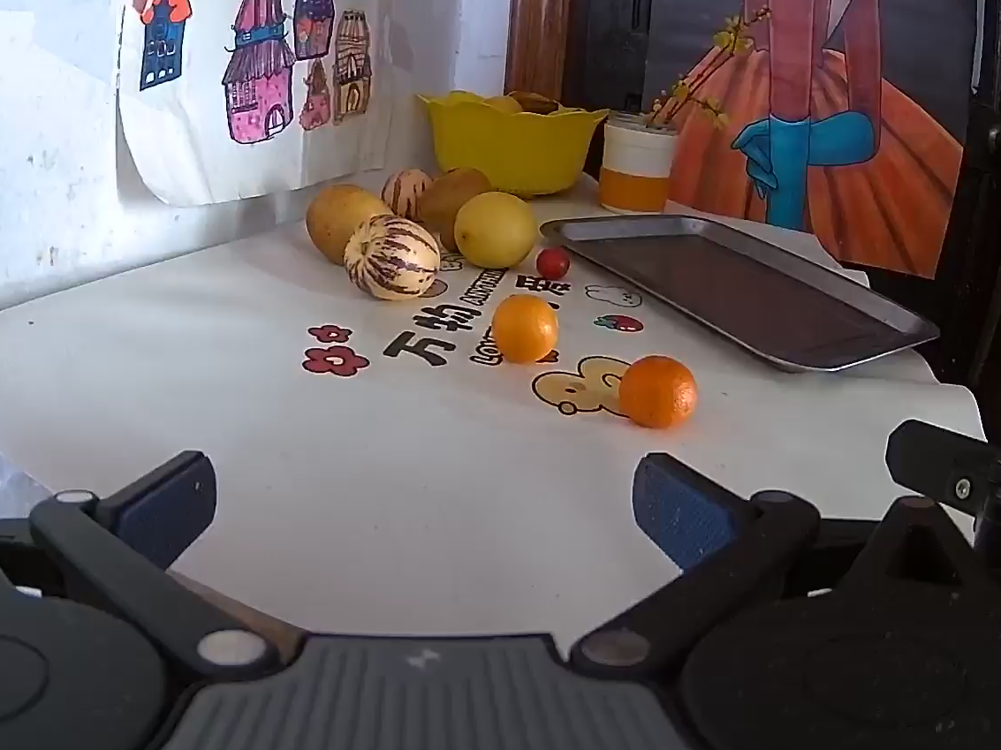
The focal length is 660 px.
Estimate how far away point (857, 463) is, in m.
0.237
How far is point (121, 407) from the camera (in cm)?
21.7
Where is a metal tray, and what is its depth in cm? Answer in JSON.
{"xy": [774, 302], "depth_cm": 42.5}
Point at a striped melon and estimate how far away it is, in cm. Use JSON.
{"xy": [391, 254], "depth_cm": 34.9}
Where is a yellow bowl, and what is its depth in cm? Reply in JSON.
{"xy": [529, 155], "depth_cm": 64.1}
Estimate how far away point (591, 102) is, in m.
0.971
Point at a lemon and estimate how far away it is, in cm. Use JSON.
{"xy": [495, 231], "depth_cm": 43.1}
